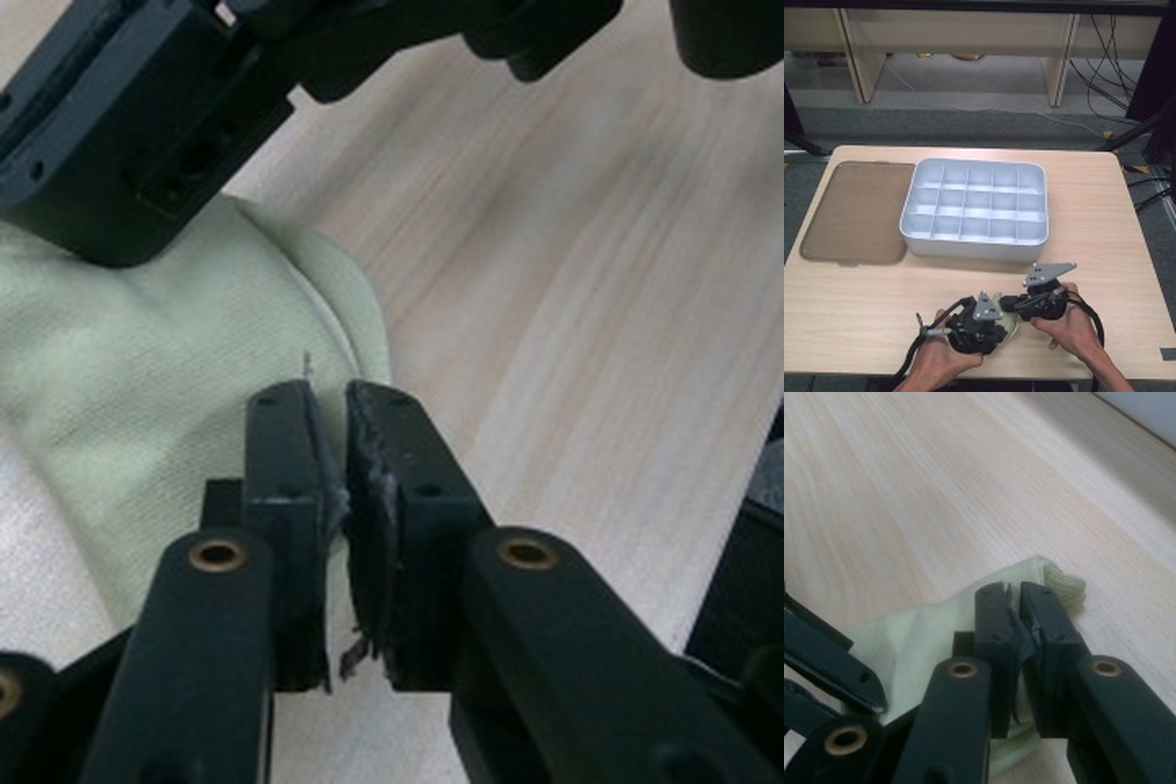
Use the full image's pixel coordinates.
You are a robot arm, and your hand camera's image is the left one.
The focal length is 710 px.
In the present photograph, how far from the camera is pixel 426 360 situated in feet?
0.480

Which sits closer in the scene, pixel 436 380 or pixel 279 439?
pixel 279 439

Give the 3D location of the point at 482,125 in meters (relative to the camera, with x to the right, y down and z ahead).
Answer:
(0.021, -0.065, 0.178)

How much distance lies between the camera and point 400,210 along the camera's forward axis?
0.161 metres

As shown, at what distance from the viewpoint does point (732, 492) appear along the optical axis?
153mm

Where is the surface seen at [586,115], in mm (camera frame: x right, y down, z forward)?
(48, -70, 189)

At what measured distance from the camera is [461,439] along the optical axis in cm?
14.1

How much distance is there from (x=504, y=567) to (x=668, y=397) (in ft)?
0.354

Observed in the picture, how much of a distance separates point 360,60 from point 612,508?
0.315 ft

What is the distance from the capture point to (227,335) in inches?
3.97

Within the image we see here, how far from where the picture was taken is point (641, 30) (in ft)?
0.689

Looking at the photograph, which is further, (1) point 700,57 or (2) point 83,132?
(1) point 700,57

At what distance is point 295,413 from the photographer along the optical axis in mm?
86

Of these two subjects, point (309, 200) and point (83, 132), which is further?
point (309, 200)

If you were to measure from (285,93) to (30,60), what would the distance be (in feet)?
0.127

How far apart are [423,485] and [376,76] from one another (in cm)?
13.5

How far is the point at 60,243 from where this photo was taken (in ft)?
0.291

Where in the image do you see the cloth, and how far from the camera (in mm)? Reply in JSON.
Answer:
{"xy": [139, 373], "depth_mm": 94}
